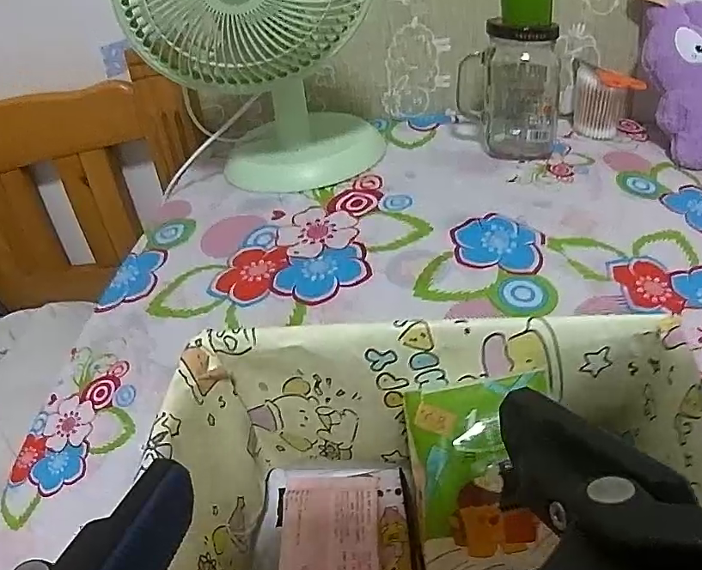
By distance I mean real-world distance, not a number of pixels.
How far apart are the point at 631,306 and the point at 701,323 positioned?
0.053 meters

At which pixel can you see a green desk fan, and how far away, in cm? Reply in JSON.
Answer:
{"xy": [252, 2], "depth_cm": 35.5}

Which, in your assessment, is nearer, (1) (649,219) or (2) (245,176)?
(1) (649,219)

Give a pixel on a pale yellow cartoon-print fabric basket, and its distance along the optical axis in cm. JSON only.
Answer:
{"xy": [303, 354], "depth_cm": 20.1}

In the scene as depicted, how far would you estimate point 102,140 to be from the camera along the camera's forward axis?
63.7 centimetres

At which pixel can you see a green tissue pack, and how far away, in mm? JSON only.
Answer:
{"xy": [466, 474], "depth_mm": 169}

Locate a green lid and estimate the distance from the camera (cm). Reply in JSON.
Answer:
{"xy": [528, 3], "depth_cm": 42.8}

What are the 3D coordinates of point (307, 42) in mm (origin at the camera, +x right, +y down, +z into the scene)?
(-38, -198, 400)

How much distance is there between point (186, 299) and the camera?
0.394 m

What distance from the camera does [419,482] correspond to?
175mm

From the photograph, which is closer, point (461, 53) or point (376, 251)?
point (376, 251)

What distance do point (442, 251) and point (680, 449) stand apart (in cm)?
26.5

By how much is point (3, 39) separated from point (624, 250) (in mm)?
805

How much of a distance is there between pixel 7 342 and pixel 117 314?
0.303m

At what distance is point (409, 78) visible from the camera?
0.614m

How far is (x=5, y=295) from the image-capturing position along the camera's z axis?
0.817m

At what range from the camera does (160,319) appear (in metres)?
0.378

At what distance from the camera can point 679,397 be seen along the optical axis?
0.163 m

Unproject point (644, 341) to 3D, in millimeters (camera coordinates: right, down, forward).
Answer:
(116, 21, 186)

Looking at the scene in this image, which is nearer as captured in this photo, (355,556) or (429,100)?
(355,556)

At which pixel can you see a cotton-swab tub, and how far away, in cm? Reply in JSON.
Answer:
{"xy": [600, 105], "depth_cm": 52.7}

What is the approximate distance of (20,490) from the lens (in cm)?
26.2
